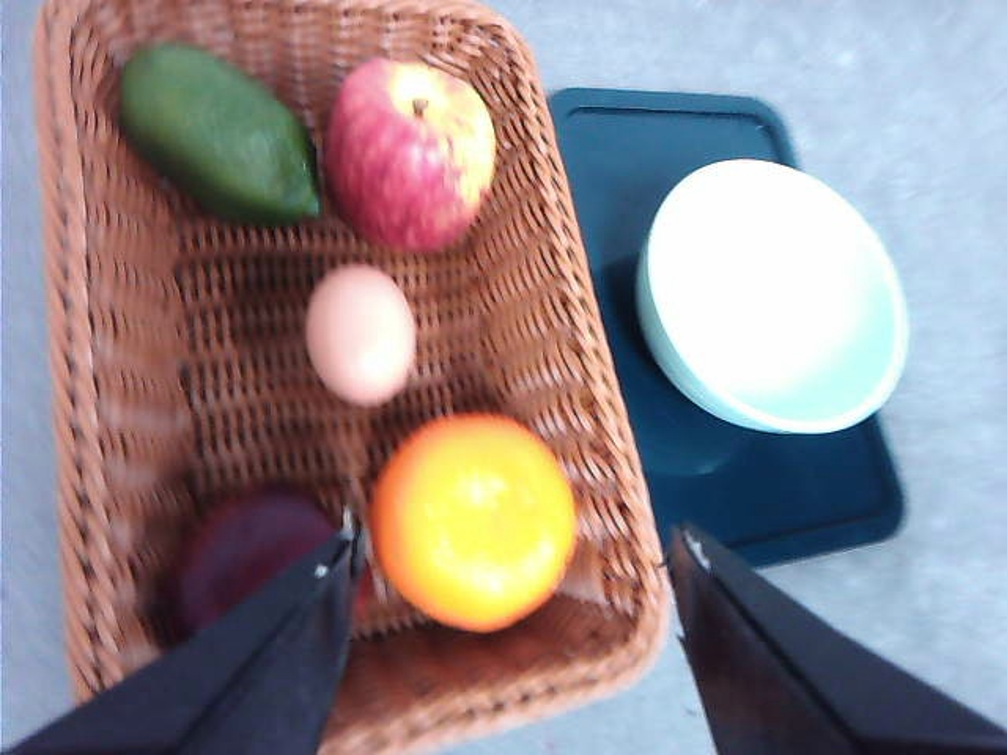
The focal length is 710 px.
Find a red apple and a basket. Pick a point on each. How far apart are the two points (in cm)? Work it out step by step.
Red apple: pixel (411, 142), depth ≈ 27.5 cm
Basket: pixel (191, 400), depth ≈ 29.0 cm
Offset across the image ≈ 13.5 cm
Depth offset = 29.0 − 27.5 = 1.5 cm
Total distance = √(offset across the image² + depth offset²) = √(13.5² + 1.5²) = 13.6 cm
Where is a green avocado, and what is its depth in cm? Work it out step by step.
Pixel: (205, 121)
Edge pixels: (181, 188), (264, 87)
Span in pixels = √((264 − 181)² + (188 − 87)²) = 131 px
Physical span ≈ 5.2 cm
Distance = focal length × physical span / span in pixels = 710 × 5.2 / 131 = 28.2 cm
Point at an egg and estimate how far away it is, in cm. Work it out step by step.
Pixel: (362, 326)
Edge pixels: (360, 265), (360, 405)
Span in pixels = 405 − 265 = 140 px
Physical span ≈ 5.8 cm
Distance = focal length × physical span / span in pixels = 710 × 5.8 / 140 = 29.4 cm
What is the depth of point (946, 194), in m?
0.489
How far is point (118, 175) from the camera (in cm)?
27.8
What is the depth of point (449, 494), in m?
0.253
